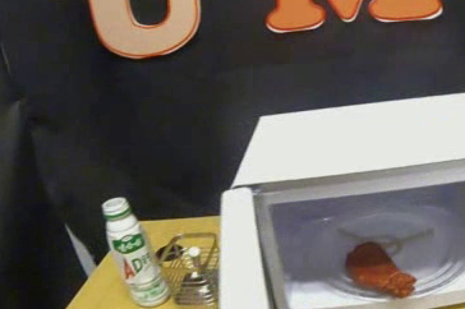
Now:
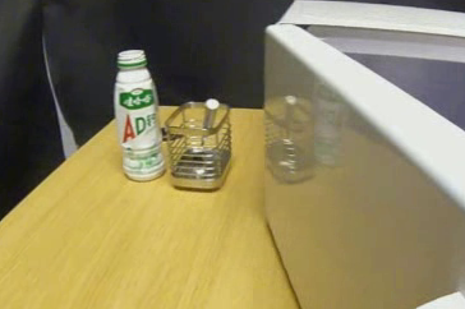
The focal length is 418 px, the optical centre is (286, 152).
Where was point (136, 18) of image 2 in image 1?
[120, 135]
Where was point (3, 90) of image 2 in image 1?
[10, 214]
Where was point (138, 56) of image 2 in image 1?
[120, 206]
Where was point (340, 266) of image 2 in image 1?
out of view
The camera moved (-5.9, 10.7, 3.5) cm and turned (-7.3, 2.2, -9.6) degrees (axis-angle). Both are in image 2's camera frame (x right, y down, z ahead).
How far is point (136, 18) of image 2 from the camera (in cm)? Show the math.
In image 1: (120, 135)
Lens distortion: too large to triangulate
Depth by eye ≈ 85.0 cm
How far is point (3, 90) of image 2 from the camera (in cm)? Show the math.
In image 1: (10, 214)
Lens distortion: too large to triangulate
Depth by eye ≈ 74.6 cm
